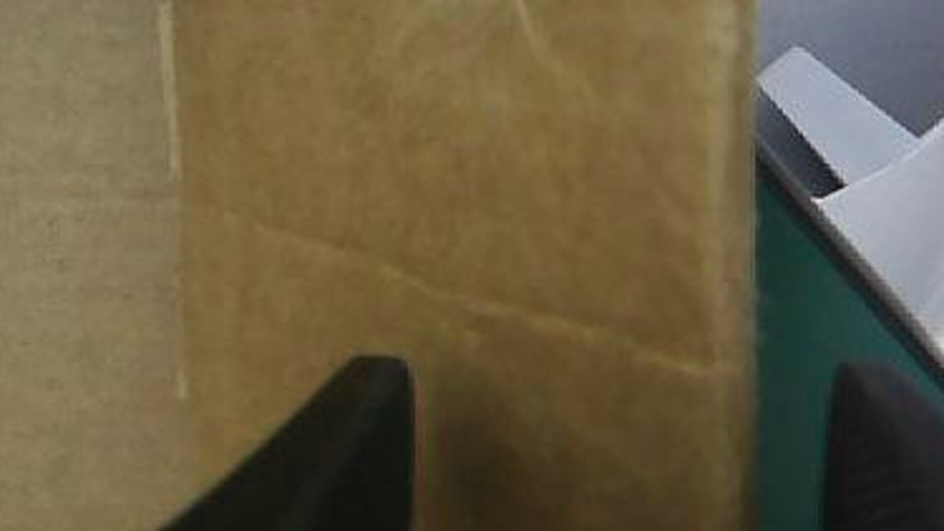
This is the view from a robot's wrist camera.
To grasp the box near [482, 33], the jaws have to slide left.
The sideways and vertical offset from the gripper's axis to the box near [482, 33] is 0.5 inches left and 1.5 inches up.
